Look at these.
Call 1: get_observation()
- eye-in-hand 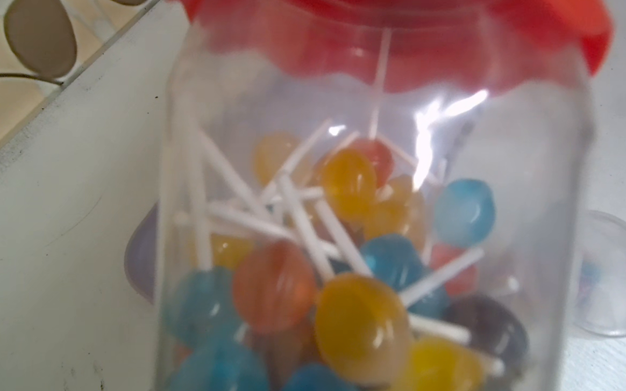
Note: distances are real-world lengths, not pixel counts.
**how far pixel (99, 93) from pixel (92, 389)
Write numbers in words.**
twenty-nine centimetres

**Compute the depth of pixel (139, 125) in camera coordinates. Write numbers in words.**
thirty-nine centimetres

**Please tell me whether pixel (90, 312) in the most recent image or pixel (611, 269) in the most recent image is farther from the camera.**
pixel (90, 312) in the most recent image

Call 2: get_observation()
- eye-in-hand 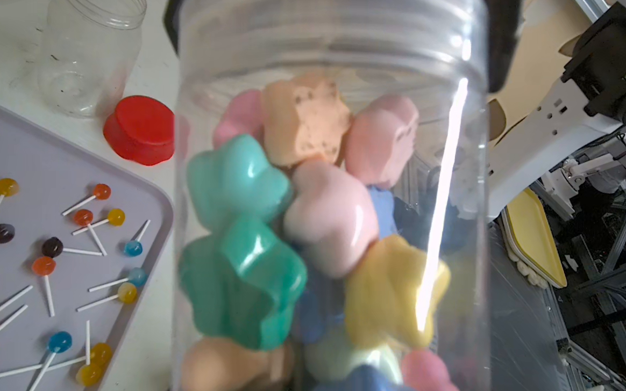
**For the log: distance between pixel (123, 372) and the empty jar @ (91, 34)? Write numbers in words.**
twenty-six centimetres

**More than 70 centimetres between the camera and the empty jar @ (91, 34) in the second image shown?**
no

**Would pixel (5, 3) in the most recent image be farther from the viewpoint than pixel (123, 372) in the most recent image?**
yes

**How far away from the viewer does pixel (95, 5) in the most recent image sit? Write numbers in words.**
thirty centimetres

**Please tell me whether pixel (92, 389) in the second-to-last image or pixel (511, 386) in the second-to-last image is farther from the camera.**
pixel (92, 389) in the second-to-last image

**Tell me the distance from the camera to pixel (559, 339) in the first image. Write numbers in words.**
twenty-five centimetres

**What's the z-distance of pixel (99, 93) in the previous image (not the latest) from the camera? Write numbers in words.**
forty-two centimetres

